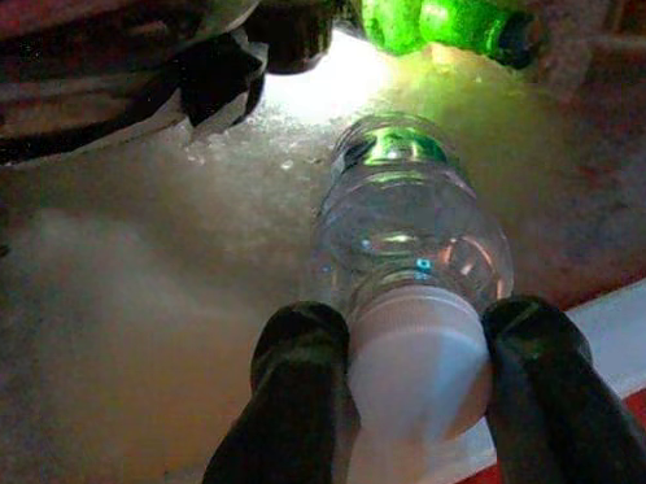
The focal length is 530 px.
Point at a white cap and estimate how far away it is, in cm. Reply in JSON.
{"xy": [419, 362], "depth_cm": 8.8}
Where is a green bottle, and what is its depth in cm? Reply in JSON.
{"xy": [400, 26], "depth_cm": 34.0}
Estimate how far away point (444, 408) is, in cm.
9.0
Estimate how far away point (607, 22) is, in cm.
37.0
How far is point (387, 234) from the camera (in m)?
0.129
